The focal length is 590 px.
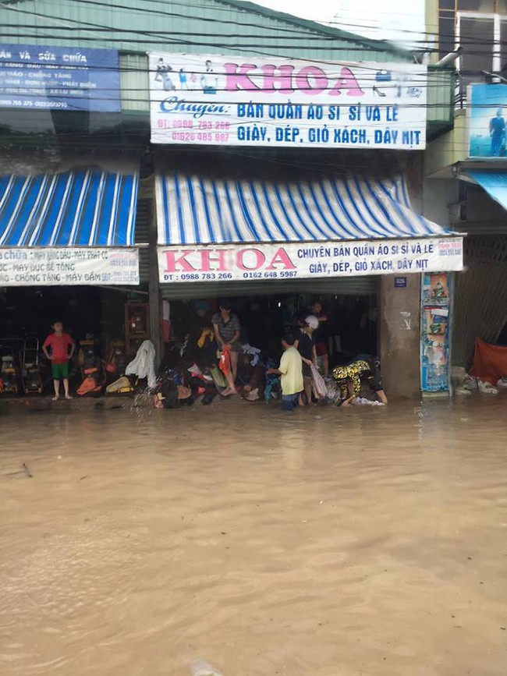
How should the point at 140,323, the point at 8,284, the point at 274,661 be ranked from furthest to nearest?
1. the point at 140,323
2. the point at 8,284
3. the point at 274,661

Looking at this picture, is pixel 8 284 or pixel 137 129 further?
pixel 137 129

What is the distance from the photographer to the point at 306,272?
841 centimetres

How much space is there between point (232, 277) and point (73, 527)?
170 inches

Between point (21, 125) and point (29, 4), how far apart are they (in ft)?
5.74

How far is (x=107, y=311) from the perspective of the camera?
37.9ft

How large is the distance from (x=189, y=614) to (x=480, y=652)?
166cm

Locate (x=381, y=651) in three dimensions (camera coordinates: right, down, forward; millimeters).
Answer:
(691, 1698, 3170)

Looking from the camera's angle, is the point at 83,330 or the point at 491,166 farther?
the point at 83,330

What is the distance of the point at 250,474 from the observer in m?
6.21

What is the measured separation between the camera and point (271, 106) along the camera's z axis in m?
9.42

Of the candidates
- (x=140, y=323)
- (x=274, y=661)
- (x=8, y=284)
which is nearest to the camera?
(x=274, y=661)

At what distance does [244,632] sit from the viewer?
3377 mm

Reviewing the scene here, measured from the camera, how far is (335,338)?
38.2ft

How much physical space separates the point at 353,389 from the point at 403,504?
4869mm

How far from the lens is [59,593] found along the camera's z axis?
383 centimetres

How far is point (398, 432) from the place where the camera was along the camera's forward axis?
799 cm

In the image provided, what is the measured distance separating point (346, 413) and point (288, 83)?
17.7 ft

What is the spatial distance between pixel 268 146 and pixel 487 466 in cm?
604

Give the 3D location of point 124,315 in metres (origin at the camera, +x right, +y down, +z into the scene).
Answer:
(-2.48, -0.43, 11.23)

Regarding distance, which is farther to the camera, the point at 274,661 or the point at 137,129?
the point at 137,129

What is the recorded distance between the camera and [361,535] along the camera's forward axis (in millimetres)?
4590

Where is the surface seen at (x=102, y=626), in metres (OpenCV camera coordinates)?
(-0.89, 1.71, 3.46)
